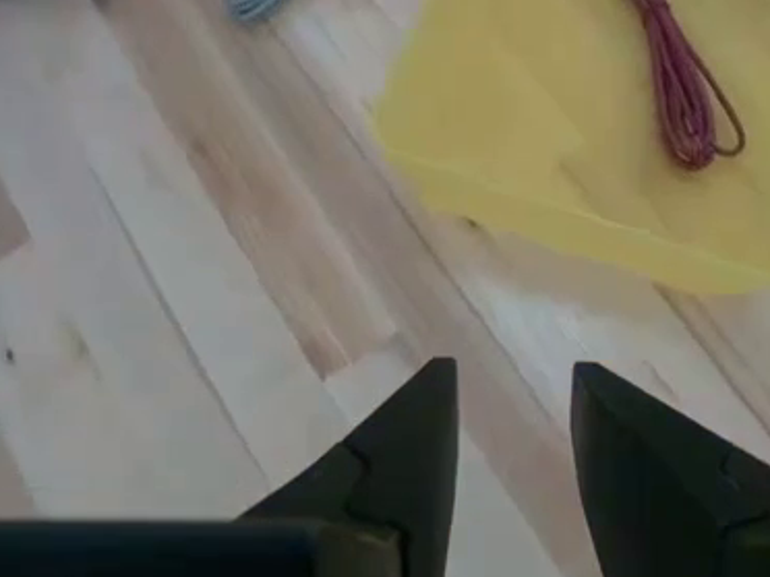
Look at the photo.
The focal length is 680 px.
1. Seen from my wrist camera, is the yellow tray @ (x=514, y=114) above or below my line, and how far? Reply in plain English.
About 1.0 centimeters up.
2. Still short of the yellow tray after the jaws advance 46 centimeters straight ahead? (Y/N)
N
